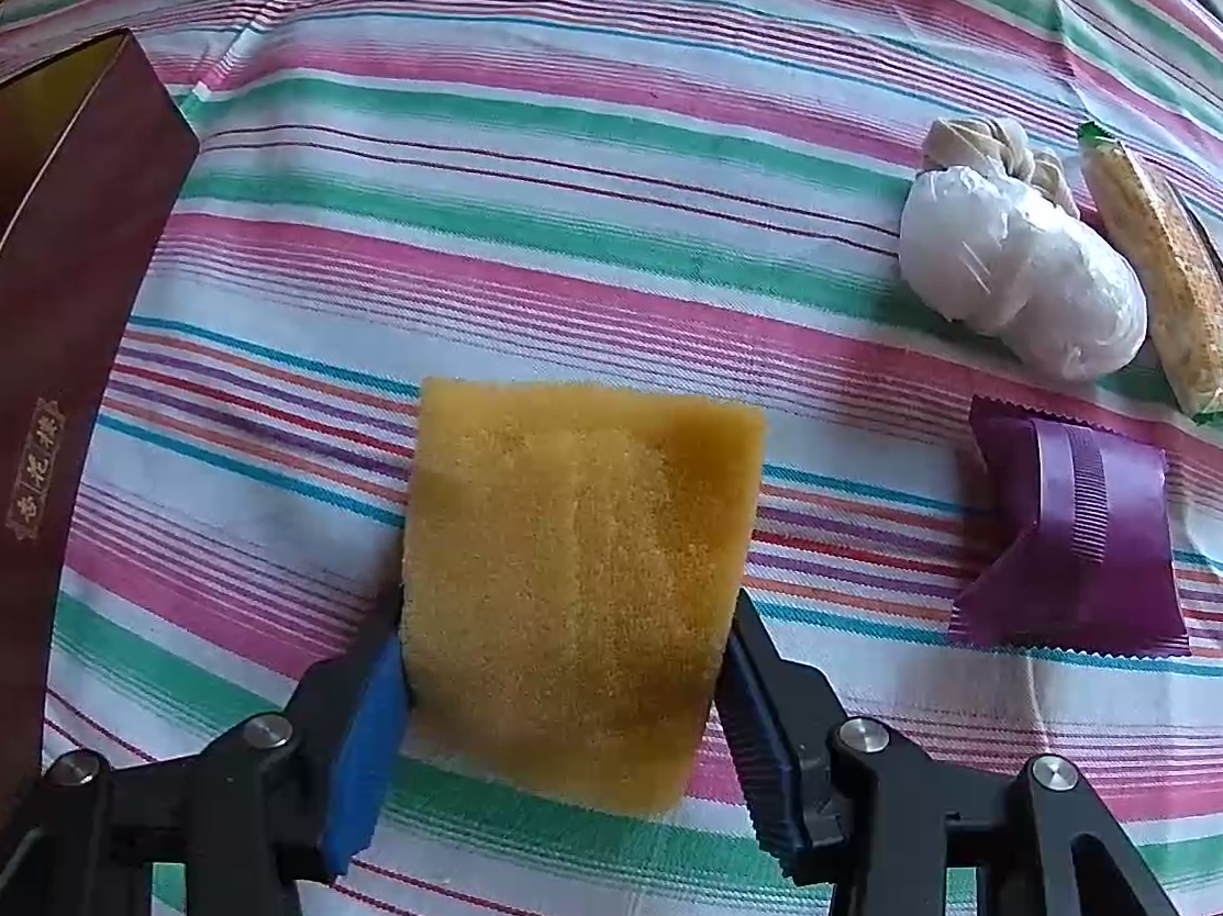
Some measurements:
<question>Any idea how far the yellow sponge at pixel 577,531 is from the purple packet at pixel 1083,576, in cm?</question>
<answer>It's about 9.7 cm.</answer>
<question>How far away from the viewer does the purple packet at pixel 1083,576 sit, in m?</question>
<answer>0.098 m.</answer>
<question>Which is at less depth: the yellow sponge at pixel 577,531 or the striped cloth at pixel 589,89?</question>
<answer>That would be the yellow sponge.</answer>
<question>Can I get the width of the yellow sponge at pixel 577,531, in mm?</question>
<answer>Around 53 mm, I'd say.</answer>
